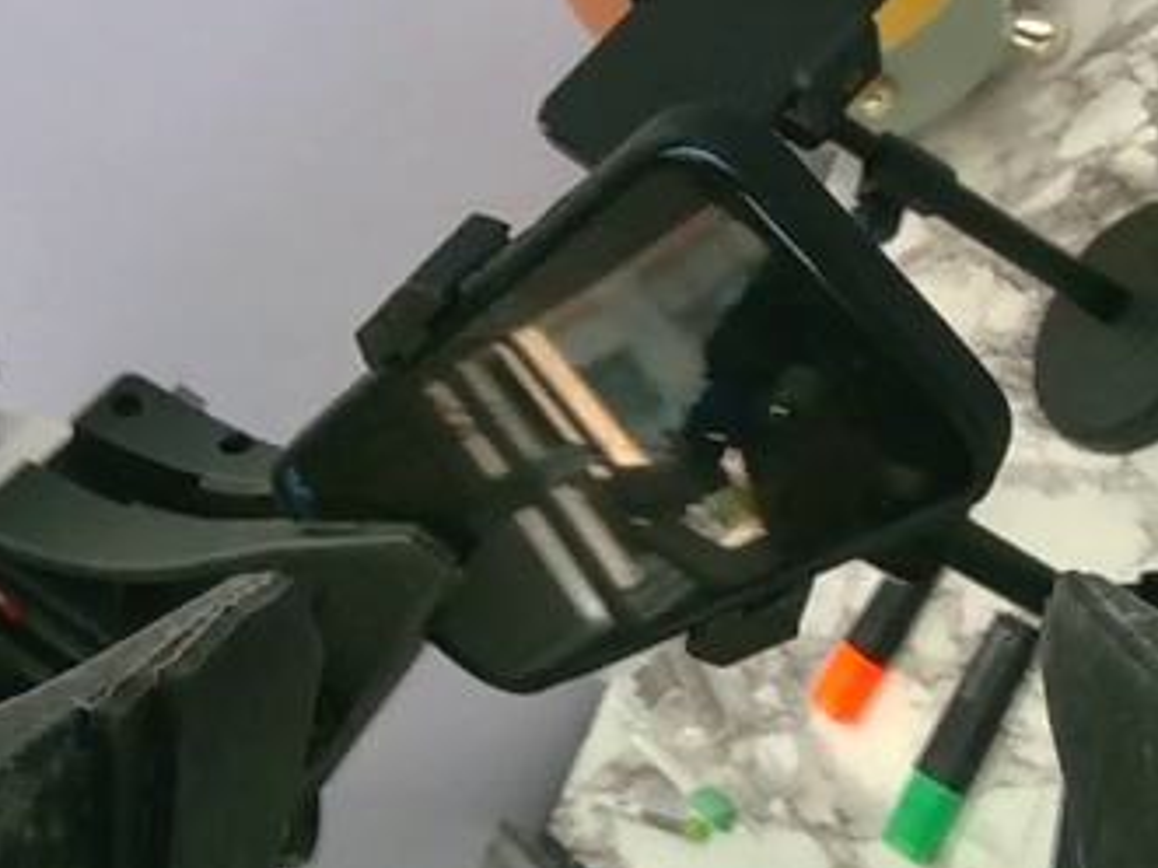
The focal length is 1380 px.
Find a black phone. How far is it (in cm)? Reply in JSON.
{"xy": [687, 400], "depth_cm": 21.5}
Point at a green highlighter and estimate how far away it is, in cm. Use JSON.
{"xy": [918, 827], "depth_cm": 54.2}
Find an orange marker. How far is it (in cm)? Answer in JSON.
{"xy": [848, 680], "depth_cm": 62.4}
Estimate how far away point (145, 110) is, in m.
0.78
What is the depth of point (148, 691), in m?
0.11
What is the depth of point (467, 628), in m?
0.28
